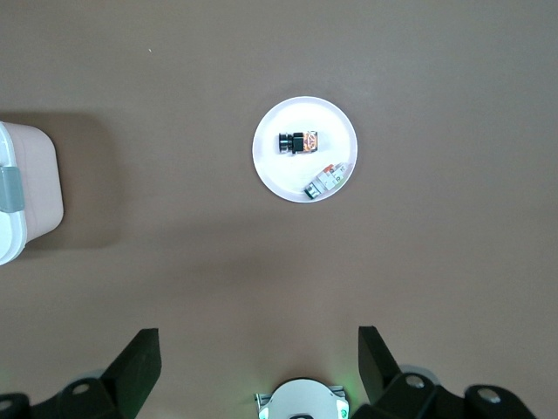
[INFO] depth to the white plate: 61.6 cm
[INFO] the white plate span across: 18.4 cm
